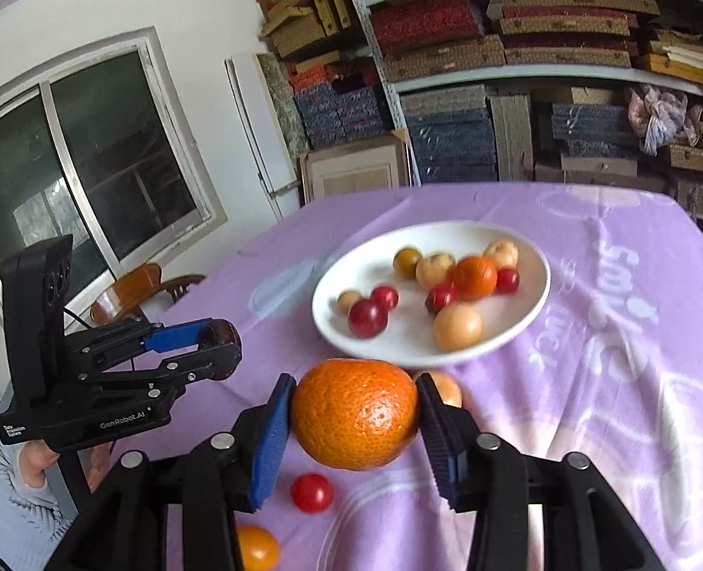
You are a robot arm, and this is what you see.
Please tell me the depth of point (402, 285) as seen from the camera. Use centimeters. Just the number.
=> 37.5
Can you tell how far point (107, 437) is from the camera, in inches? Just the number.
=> 4.3
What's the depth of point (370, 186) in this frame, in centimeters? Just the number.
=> 149.5
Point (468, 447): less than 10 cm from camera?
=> yes
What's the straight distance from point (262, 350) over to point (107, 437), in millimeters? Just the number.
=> 252
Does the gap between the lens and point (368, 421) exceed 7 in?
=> no
